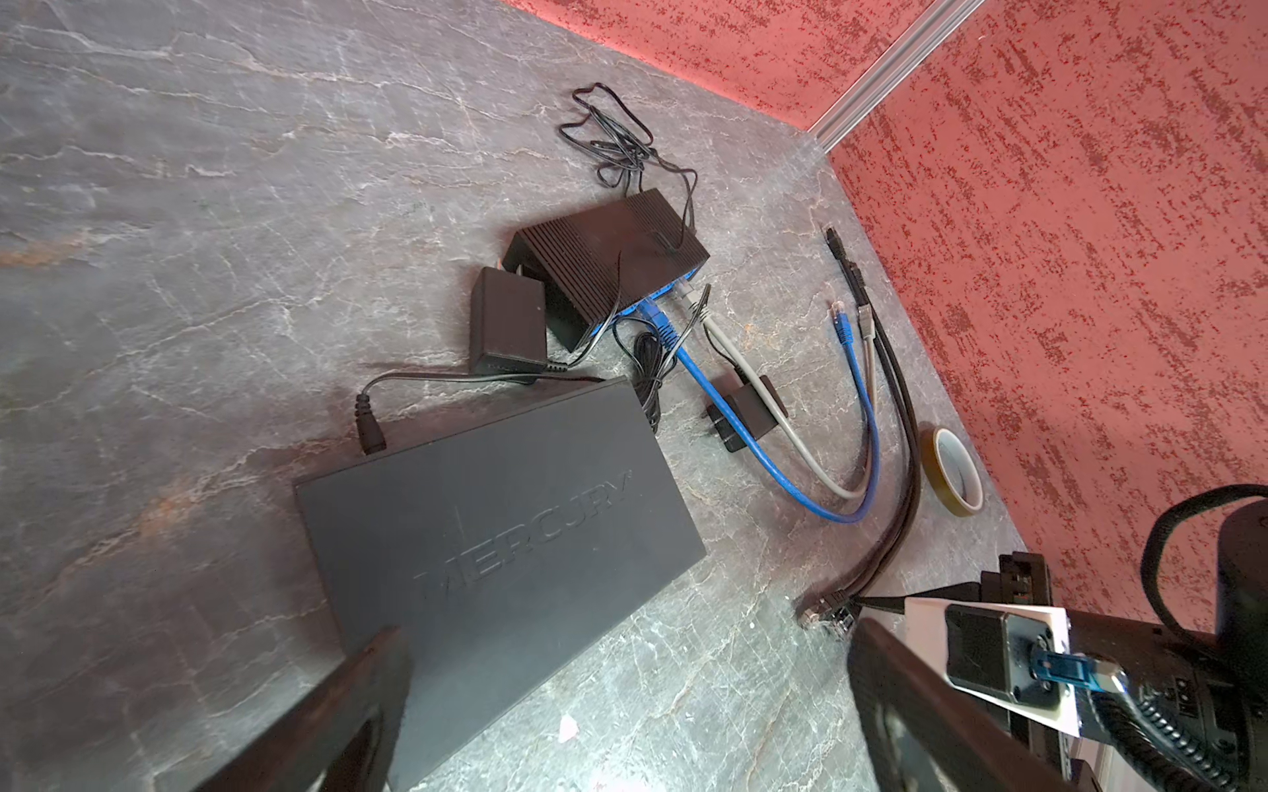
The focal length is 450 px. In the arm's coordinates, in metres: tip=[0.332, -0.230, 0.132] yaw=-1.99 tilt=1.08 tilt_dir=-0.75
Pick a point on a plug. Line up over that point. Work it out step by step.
Plug: at (372, 438)
Going straight down, the gripper lands at: (486, 658)
Error right in the image ≈ -0.055 m
Error up in the image ≈ 0.072 m
Image right, in the arm's axes = (cos(yaw), sin(yaw)) = (cos(-1.99), sin(-1.99)) = (-0.407, -0.913)
Image up, in the arm's axes = (-sin(yaw), cos(yaw)) = (0.913, -0.407)
Move = error right × image right + error up × image up = -0.055 × (-0.407, -0.913) + 0.072 × (0.913, -0.407) = (0.088, 0.021) m
Target = tip + move = (0.332, -0.230) + (0.088, 0.021) = (0.420, -0.209) m
Length of the move = √(0.088² + 0.021²) = 0.090 m
Already lined up (within 0.02 m)? 0.090 ≥ 0.02, so no
